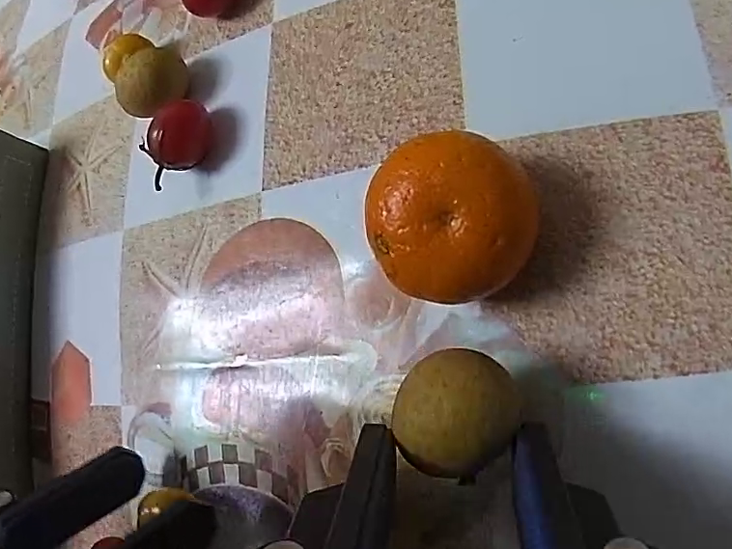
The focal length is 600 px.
> In a mirrored copy of the camera image, which side of the red cherry tomato at (182, 133) would the brown longan at (457, 414) appear on: left or right?
left
> Where should a robot be, right or left of the red cherry tomato at (182, 133), to push it away from the side edge of the picture it's nearest?
left
> Subtracting the camera distance of the brown longan at (457, 414) from that of the red cherry tomato at (182, 133), is the result positive or negative?
positive
